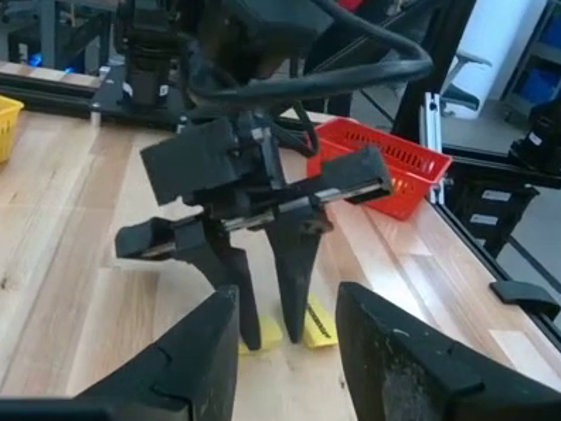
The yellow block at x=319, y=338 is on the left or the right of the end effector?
Right.

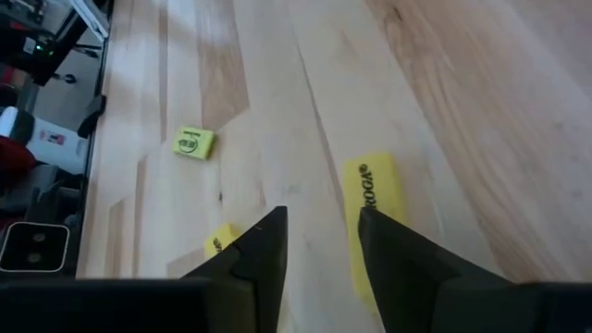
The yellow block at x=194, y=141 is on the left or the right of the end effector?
Left.

